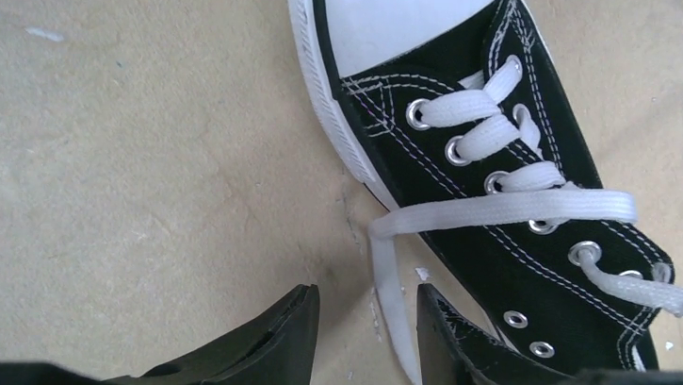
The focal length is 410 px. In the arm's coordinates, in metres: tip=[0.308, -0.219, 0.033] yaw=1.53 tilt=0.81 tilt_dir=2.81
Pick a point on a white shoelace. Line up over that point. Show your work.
White shoelace: at (532, 195)
Where the gripper would land: (354, 283)
Offset right in the image ≈ 0.041 m
Offset up in the image ≈ 0.036 m
Image right, in the arm's axes = (cos(yaw), sin(yaw)) = (cos(1.53), sin(1.53)) = (0.041, 0.999)
Image up, in the arm's axes = (-sin(yaw), cos(yaw)) = (-0.999, 0.041)
Move = offset right × image right + offset up × image up = 0.041 × (0.041, 0.999) + 0.036 × (-0.999, 0.041) = (-0.034, 0.042) m
Target = tip + move = (0.308, -0.219) + (-0.034, 0.042) = (0.274, -0.177) m
Distance to move = √((-0.034)² + 0.042²) = 0.054 m
Lined up before the move (within 0.02 m)? 0.054 ≥ 0.02, so no
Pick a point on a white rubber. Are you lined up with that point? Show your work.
White rubber: at (333, 120)
Where the gripper would land: (354, 283)
Offset right in the image ≈ -0.012 m
Offset up in the image ≈ 0.061 m
Image right, in the arm's axes = (cos(yaw), sin(yaw)) = (cos(1.53), sin(1.53)) = (0.041, 0.999)
Image up, in the arm's axes = (-sin(yaw), cos(yaw)) = (-0.999, 0.041)
Move = offset right × image right + offset up × image up = -0.012 × (0.041, 0.999) + 0.061 × (-0.999, 0.041) = (-0.061, -0.009) m
Target = tip + move = (0.308, -0.219) + (-0.061, -0.009) = (0.247, -0.228) m
Distance to move = √((-0.061)² + (-0.009)²) = 0.062 m
Lined up (within 0.02 m)? 0.062 ≥ 0.02, so no
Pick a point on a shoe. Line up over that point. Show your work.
Shoe: at (438, 96)
Where the gripper would land: (354, 283)
Offset right in the image ≈ 0.016 m
Offset up in the image ≈ 0.067 m
Image right, in the arm's axes = (cos(yaw), sin(yaw)) = (cos(1.53), sin(1.53)) = (0.041, 0.999)
Image up, in the arm's axes = (-sin(yaw), cos(yaw)) = (-0.999, 0.041)
Move = offset right × image right + offset up × image up = 0.016 × (0.041, 0.999) + 0.067 × (-0.999, 0.041) = (-0.066, 0.019) m
Target = tip + move = (0.308, -0.219) + (-0.066, 0.019) = (0.242, -0.200) m
Distance to move = √((-0.066)² + 0.019²) = 0.069 m
Lined up before the move (within 0.02 m)? 0.069 ≥ 0.02, so no
